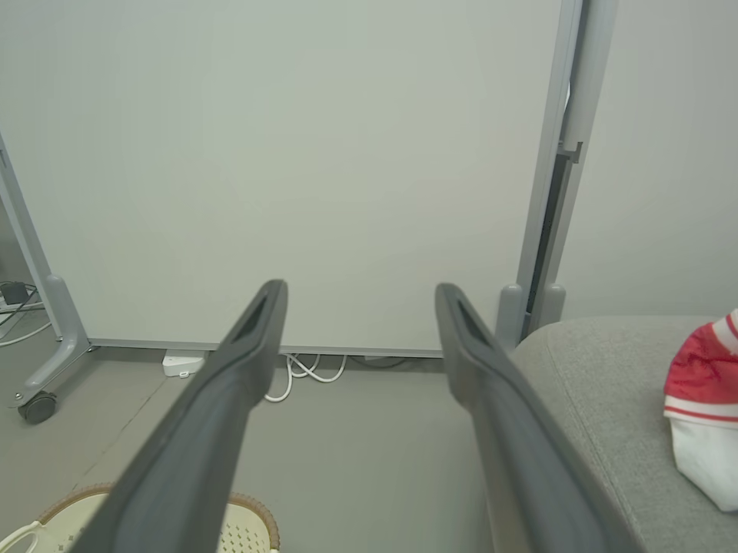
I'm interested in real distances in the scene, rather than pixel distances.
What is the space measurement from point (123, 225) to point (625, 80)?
36.03 inches

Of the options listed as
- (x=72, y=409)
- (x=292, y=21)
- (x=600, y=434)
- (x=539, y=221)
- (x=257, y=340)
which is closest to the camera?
(x=257, y=340)

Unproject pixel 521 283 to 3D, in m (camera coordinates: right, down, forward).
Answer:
(0.294, 0.014, 0.729)

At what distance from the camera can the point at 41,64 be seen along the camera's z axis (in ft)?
1.973

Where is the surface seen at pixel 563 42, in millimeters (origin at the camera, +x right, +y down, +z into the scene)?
(289, -348, 546)

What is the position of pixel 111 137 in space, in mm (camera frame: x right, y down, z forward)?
(-459, -249, 650)

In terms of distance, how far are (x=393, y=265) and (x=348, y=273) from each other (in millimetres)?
91

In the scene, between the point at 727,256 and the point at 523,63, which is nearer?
the point at 523,63

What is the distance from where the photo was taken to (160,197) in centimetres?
69.5

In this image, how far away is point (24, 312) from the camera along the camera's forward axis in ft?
3.667

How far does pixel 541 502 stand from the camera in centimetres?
5.7

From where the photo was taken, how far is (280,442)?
2.309 feet

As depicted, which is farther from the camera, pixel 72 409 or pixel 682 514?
pixel 72 409

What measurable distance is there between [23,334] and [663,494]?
140.8 centimetres

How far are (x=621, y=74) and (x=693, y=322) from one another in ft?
1.278

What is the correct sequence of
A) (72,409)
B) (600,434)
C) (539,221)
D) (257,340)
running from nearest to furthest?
(257,340) → (600,434) → (539,221) → (72,409)

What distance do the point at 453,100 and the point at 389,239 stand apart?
256 mm

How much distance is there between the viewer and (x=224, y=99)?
24.06 inches

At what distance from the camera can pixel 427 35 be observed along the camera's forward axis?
0.553 meters

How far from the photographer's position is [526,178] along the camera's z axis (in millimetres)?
638

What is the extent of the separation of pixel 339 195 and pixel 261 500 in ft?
1.727

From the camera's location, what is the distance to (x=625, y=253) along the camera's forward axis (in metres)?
0.687
